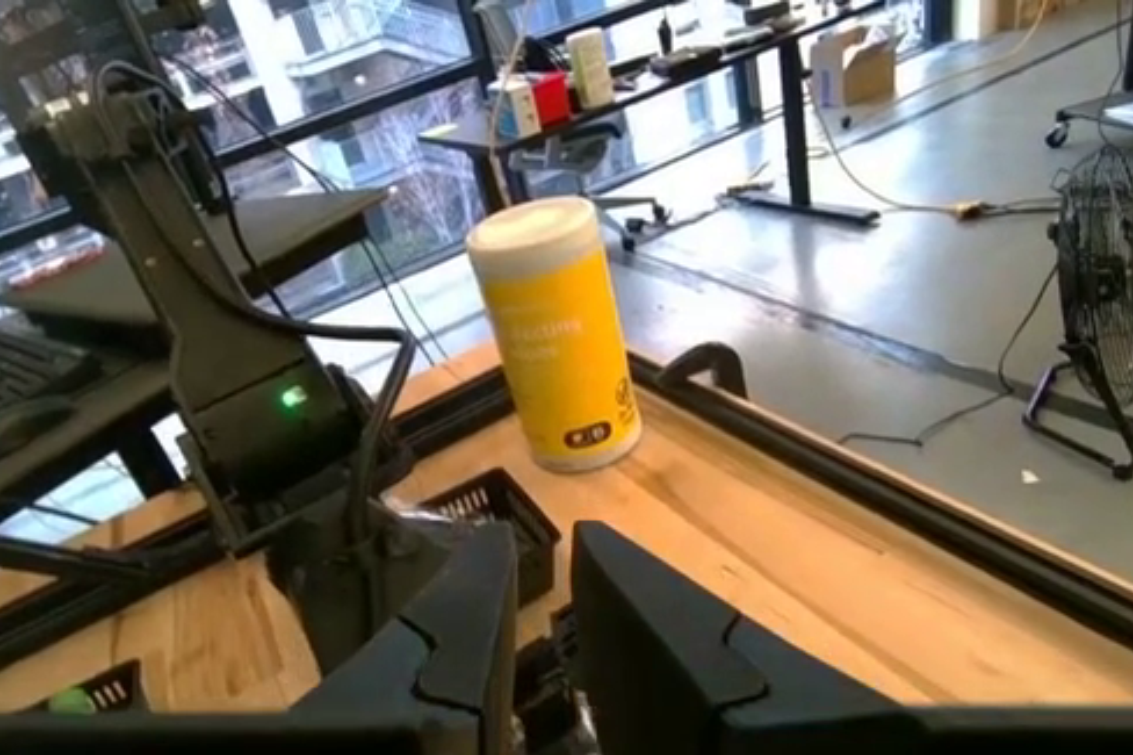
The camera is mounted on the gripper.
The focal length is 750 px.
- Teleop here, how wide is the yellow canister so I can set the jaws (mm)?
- 98mm
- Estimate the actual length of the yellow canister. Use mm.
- 228mm
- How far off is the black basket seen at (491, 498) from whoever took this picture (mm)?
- 601mm
